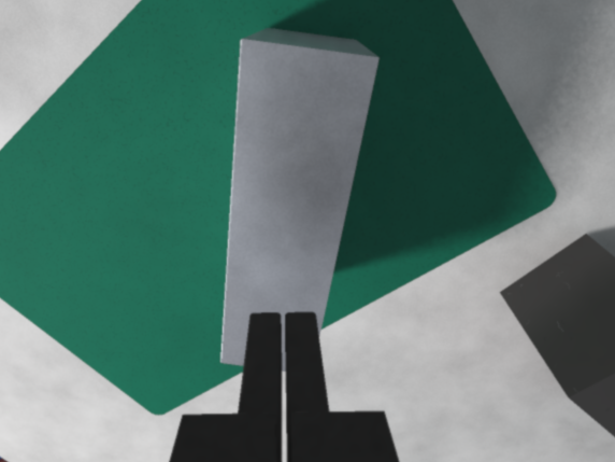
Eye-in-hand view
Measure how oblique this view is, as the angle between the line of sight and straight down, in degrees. 29 degrees
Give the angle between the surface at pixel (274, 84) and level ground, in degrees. 0 degrees
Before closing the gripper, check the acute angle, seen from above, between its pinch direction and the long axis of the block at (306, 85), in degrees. 83 degrees
